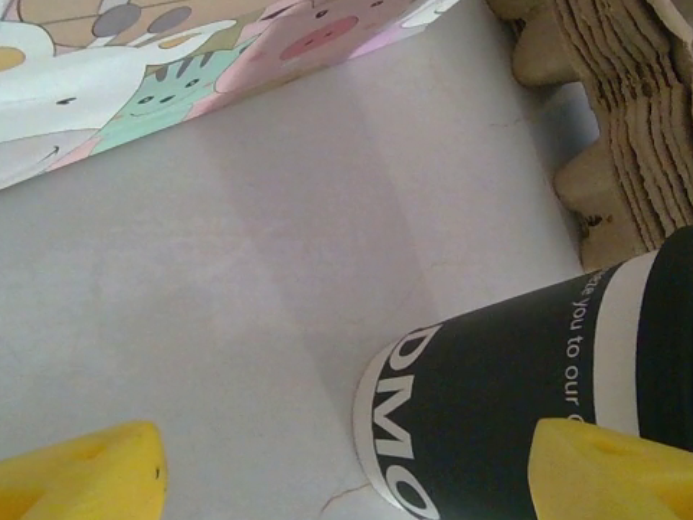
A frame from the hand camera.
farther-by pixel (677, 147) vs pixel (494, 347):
8.7 cm
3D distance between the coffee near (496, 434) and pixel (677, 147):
16.3 cm
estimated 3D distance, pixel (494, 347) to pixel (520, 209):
14.9 cm
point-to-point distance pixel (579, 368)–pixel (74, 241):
12.6 cm
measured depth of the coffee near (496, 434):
13.2 cm
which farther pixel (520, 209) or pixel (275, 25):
pixel (520, 209)
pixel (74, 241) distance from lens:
14.8 cm
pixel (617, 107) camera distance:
25.7 cm
